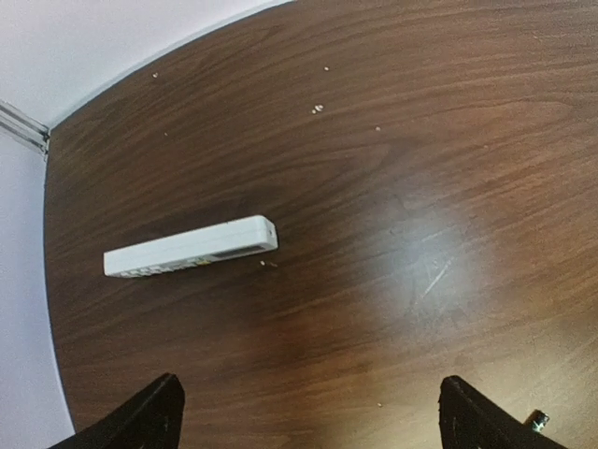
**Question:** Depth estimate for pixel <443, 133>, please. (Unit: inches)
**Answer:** 9.4in.

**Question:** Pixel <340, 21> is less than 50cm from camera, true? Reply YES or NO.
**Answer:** YES.

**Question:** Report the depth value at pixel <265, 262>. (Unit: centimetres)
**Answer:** 24.1cm.

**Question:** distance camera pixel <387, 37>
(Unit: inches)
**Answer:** 10.6in.

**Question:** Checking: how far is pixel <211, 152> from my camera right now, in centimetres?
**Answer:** 27.3cm.

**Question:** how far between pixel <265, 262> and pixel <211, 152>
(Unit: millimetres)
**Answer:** 115mm.

